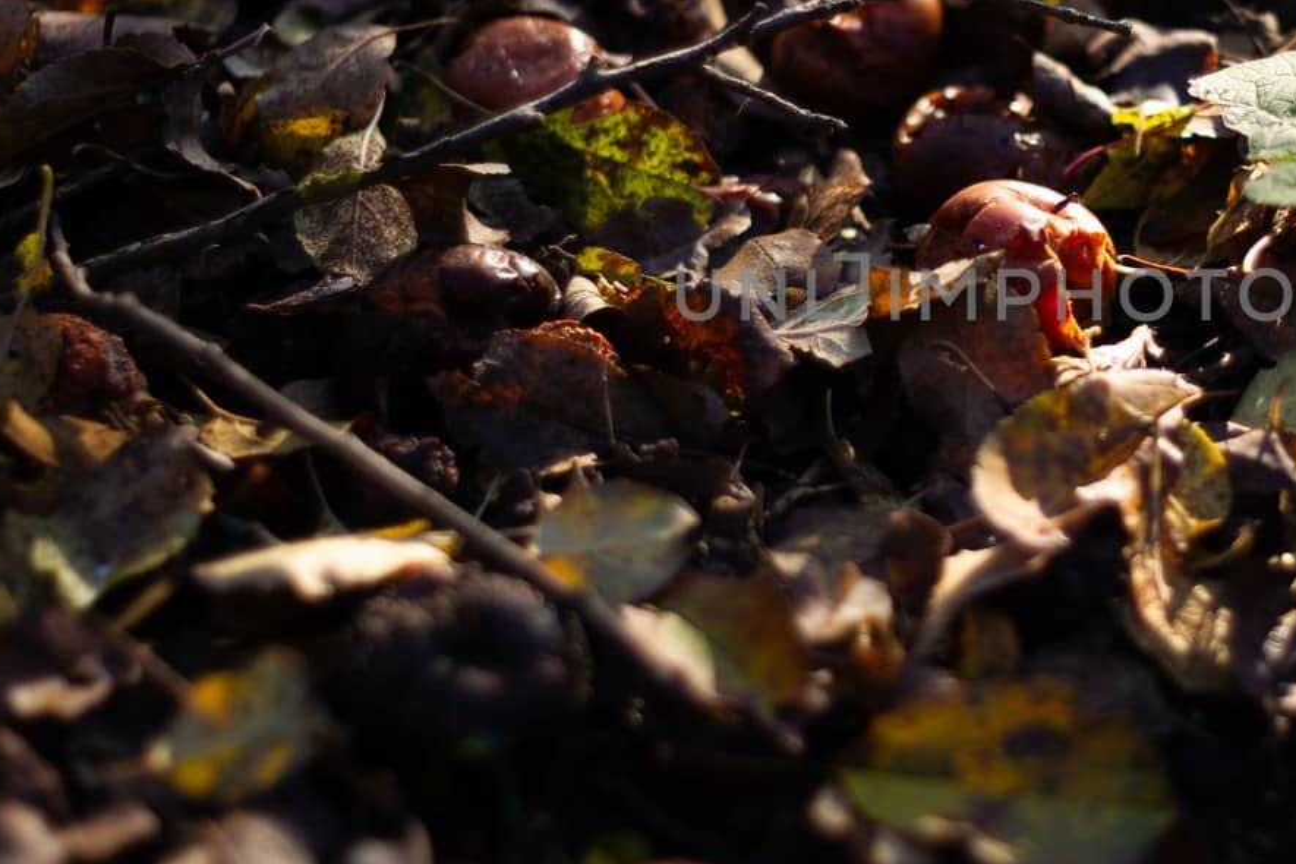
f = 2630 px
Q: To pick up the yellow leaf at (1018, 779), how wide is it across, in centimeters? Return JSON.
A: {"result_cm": 3.6}
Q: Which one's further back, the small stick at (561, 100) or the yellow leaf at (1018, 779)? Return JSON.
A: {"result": "small stick"}
